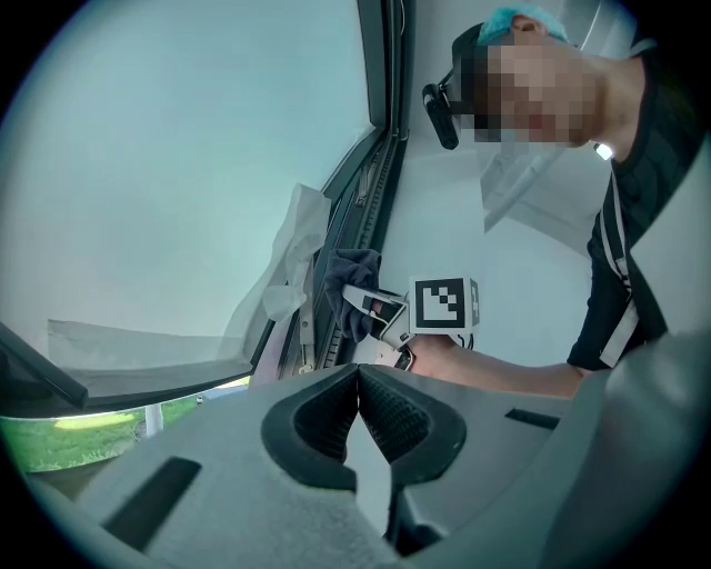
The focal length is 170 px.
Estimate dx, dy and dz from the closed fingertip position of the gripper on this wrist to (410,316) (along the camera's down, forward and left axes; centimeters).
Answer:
(-1.6, 6.9, -5.4)

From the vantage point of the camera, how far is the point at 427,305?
0.172m

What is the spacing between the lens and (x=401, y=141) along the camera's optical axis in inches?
17.27

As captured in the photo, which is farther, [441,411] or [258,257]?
[258,257]

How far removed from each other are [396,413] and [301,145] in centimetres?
39.4

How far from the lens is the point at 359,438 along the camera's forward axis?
10.64 inches

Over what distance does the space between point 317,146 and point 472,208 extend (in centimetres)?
42.5

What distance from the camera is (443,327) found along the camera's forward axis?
160mm

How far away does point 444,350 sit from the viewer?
0.181 m

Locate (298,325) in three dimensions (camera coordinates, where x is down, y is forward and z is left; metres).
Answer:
(0.092, 0.344, 0.121)

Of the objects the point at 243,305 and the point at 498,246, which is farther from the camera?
the point at 498,246

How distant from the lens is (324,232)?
328 millimetres

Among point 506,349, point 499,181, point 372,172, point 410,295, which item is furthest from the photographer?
point 506,349

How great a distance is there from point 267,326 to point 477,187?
2.197ft

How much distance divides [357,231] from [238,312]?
0.948ft

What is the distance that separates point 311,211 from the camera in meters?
0.322

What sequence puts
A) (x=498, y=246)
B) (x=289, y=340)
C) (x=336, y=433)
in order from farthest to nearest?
(x=498, y=246) → (x=289, y=340) → (x=336, y=433)

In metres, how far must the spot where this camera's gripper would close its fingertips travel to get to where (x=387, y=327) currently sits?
0.092

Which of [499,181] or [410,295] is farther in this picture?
[499,181]

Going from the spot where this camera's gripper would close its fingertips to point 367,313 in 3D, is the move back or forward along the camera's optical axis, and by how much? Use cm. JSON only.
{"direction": "forward", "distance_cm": 12.4}

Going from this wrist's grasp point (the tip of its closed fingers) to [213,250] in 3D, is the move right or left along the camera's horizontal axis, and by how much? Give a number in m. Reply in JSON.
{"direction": "left", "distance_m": 0.204}

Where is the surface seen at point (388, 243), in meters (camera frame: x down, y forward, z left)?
(-0.093, 0.397, -0.081)

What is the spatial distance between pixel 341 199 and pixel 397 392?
40.1cm

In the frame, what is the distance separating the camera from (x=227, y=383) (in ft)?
0.750

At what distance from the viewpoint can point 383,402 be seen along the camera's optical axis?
7.7 cm

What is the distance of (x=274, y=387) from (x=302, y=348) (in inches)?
10.46

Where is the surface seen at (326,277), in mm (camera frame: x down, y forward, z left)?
(-8, 274, 48)
